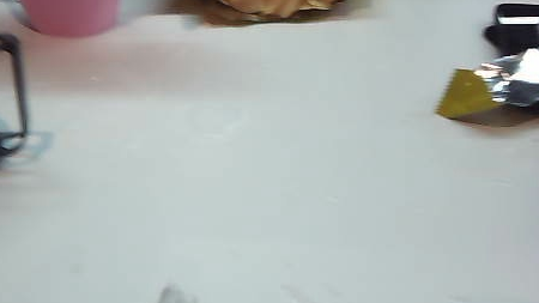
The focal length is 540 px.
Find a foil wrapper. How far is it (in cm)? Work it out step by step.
Pixel: (528, 80)
Edge pixels: (500, 59), (505, 120)
Span in pixels = sqrt((505 - 500)**2 + (120 - 59)**2) = 61 px
Actual span ~ 4.3 cm
Depth = focal length * actual span / span in pixels = 540 * 4.3 / 61 = 38.1 cm
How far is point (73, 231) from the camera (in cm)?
30.3
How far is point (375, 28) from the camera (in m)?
0.506
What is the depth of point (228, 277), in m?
0.274
